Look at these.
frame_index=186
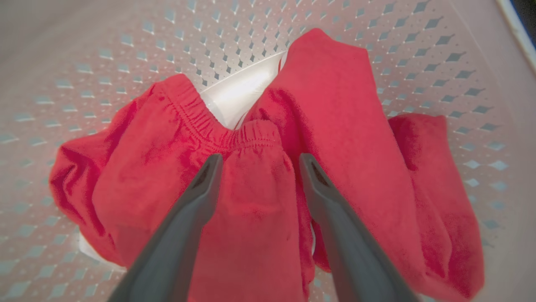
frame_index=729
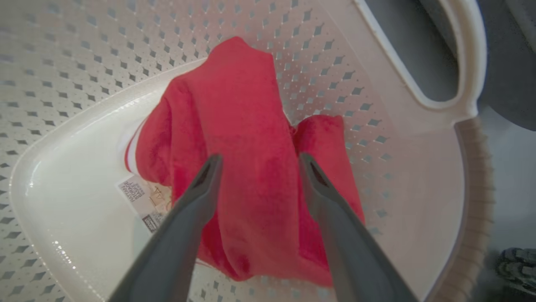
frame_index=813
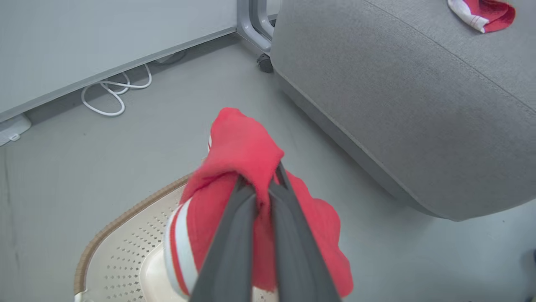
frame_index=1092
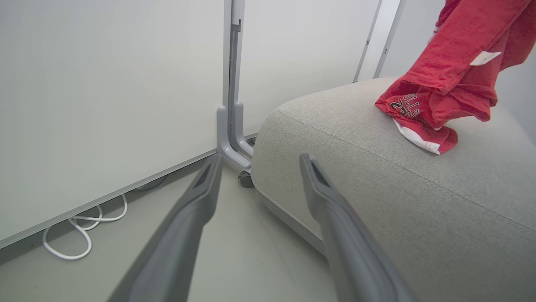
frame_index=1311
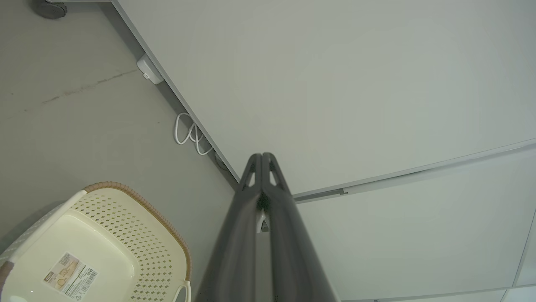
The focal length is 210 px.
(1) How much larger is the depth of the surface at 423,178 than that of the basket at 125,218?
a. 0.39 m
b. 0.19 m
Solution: a
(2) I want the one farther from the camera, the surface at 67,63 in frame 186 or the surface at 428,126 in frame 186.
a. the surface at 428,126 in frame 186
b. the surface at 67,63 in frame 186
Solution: a
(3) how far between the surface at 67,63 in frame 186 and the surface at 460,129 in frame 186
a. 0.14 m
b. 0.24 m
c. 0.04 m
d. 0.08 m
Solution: b
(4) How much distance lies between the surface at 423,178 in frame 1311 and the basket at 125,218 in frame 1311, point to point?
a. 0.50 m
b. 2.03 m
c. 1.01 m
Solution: c
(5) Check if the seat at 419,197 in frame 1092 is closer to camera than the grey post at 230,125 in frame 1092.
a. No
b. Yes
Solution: b
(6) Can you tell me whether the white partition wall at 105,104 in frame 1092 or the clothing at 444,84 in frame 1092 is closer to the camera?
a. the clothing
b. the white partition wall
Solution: a
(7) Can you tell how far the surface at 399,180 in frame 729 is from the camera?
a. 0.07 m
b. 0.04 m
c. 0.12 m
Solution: c
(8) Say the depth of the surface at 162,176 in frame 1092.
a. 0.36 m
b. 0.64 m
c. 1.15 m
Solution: b
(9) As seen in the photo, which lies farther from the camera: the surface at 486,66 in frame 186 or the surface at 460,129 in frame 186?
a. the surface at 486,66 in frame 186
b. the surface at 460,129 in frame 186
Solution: b
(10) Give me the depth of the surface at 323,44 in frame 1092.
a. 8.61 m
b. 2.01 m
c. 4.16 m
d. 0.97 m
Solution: d
